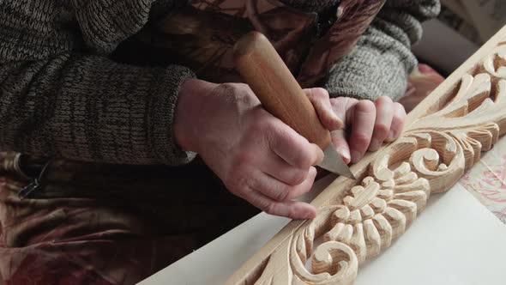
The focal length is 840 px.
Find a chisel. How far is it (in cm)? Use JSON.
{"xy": [283, 95], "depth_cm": 74.4}
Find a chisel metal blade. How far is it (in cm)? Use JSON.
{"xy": [335, 163], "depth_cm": 80.1}
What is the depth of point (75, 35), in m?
0.906
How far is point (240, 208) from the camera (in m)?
0.978
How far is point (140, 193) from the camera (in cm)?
97.1
